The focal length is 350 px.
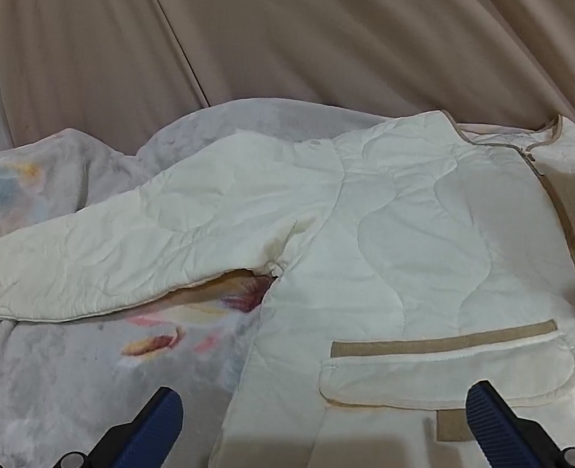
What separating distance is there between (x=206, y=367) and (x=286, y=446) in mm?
95

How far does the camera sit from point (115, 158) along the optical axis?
547mm

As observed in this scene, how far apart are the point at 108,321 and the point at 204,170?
17.7cm

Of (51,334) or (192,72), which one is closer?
(51,334)

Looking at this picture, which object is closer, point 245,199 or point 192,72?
point 245,199

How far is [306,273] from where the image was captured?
25.1 cm

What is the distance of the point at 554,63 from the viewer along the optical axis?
317 mm

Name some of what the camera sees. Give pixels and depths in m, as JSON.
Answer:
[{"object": "gray blanket", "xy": [57, 387], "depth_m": 0.223}, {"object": "pocket", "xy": [442, 364], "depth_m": 0.175}, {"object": "jacket", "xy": [413, 256], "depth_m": 0.248}, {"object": "big beige curtain", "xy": [323, 13], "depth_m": 0.374}]

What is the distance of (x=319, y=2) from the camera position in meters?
0.364

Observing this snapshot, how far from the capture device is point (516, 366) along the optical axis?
0.160 m

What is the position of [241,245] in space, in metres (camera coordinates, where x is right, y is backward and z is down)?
(-0.034, -0.262, 0.008)

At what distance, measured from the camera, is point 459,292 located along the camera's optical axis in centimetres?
21.8

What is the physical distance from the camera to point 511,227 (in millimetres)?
262

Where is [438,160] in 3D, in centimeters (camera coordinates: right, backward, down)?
(16.3, -35.7, -8.6)

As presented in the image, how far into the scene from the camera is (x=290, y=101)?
0.465 metres

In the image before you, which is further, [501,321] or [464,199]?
[464,199]

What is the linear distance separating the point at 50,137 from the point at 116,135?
126 mm

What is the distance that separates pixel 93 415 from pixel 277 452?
0.480 ft
